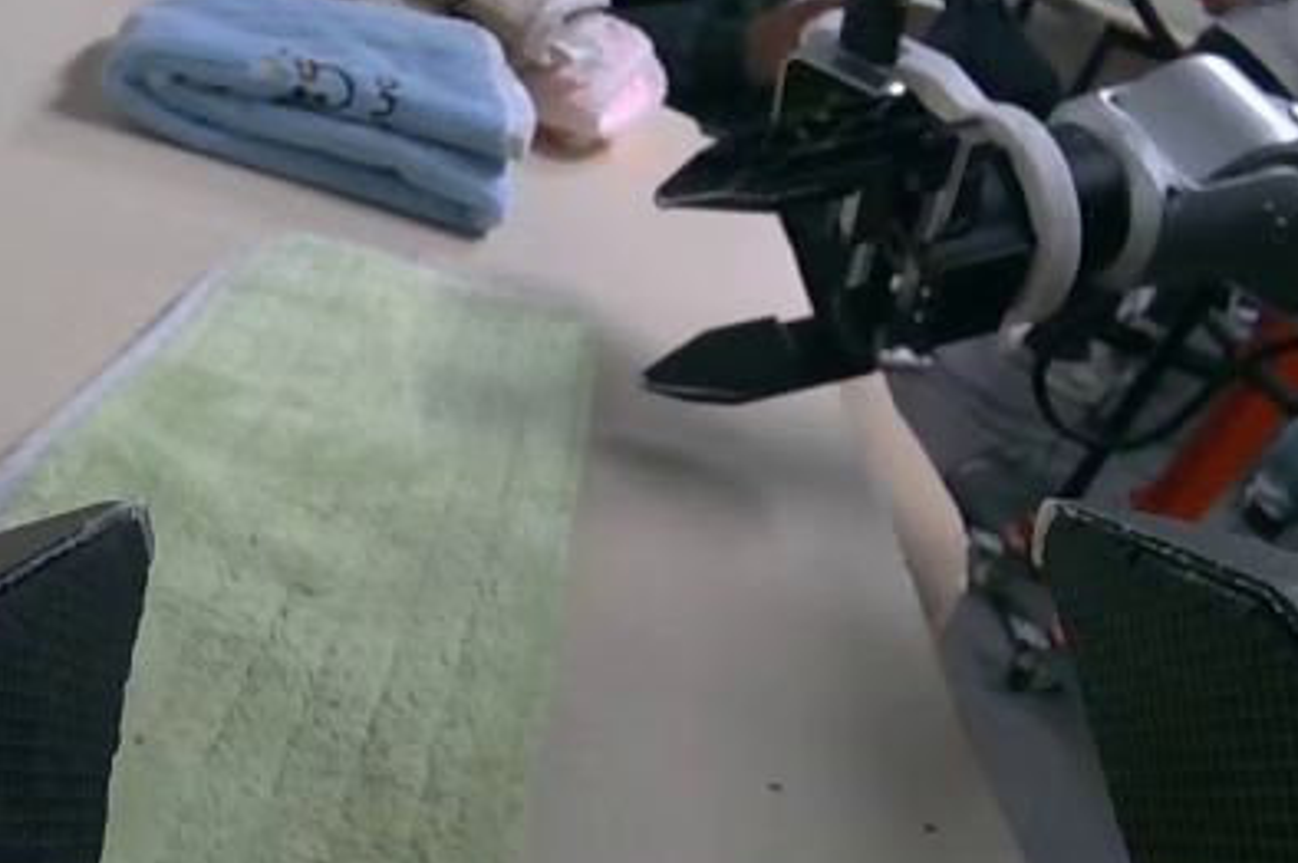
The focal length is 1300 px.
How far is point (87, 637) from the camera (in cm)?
8.9
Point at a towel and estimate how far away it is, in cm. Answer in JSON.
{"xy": [387, 107], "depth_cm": 48.7}
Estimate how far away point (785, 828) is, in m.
0.261
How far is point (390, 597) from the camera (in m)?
0.275
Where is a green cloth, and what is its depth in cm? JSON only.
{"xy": [350, 443], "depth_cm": 32.9}
